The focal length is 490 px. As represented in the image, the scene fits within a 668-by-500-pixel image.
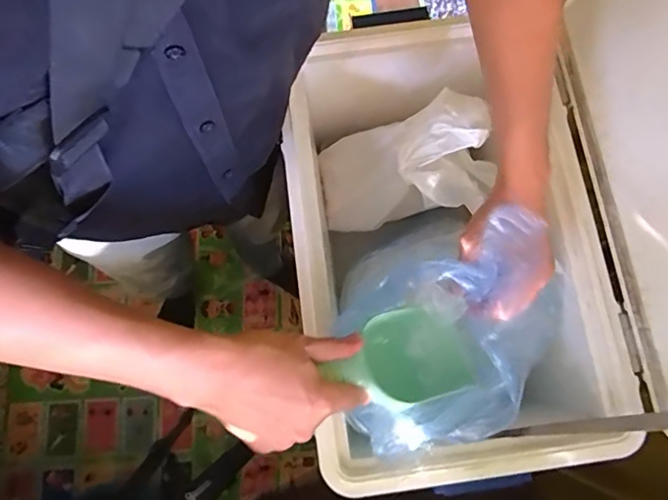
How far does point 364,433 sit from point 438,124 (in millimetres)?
304

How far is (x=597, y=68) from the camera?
491mm

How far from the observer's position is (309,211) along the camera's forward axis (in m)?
0.542

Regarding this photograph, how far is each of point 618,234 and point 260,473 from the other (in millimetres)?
958

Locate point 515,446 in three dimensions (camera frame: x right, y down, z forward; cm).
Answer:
(17.6, 19.0, 48.1)

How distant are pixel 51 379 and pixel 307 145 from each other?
1.009 meters

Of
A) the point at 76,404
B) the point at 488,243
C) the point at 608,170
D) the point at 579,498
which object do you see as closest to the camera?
the point at 488,243

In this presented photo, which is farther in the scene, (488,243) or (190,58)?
(488,243)

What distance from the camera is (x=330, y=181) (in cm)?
66.1

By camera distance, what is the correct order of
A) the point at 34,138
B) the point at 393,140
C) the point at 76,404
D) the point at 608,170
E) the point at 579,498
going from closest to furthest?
the point at 34,138, the point at 608,170, the point at 393,140, the point at 579,498, the point at 76,404

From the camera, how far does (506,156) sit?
0.452 metres

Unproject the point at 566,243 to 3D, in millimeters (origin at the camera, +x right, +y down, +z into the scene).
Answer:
(251, -7, 528)

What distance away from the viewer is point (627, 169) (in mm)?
476

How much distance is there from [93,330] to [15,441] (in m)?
1.156

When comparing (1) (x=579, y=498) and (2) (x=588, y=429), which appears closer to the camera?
(2) (x=588, y=429)

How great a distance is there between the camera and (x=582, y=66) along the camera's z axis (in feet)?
1.684

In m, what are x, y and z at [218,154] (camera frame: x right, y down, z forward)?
(-0.094, -0.078, 0.401)

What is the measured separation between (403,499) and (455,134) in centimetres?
102.3

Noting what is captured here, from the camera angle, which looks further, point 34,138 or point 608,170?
point 608,170

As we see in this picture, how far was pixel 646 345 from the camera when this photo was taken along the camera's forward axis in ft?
1.560

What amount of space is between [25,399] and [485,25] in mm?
1287

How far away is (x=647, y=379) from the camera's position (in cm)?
47.5

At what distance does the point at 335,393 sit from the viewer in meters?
0.398
